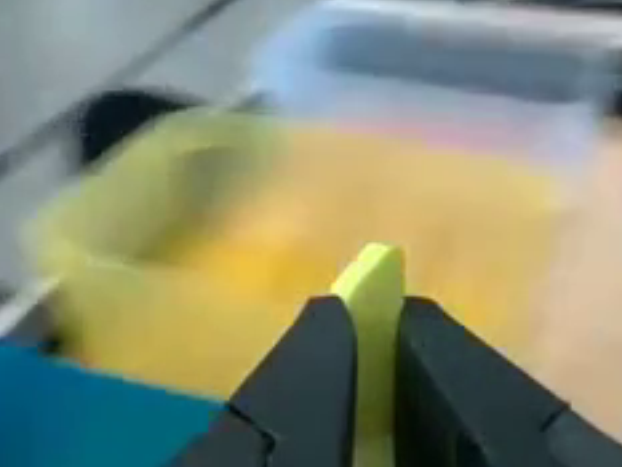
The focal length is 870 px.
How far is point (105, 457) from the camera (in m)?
0.276
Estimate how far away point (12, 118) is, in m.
2.591
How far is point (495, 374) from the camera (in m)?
0.081
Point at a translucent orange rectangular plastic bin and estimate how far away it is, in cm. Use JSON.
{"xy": [214, 228], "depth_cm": 43.6}
